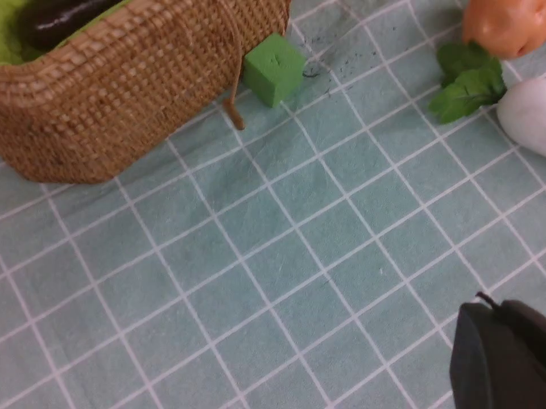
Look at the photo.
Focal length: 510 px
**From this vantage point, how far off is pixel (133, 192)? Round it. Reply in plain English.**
Approximately 39 cm.

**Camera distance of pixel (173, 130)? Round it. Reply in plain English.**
Around 41 cm.

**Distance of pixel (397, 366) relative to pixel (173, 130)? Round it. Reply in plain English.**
approx 25 cm

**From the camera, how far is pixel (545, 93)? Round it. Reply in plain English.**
About 38 cm from the camera.

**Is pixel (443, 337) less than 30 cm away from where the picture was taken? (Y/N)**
N.

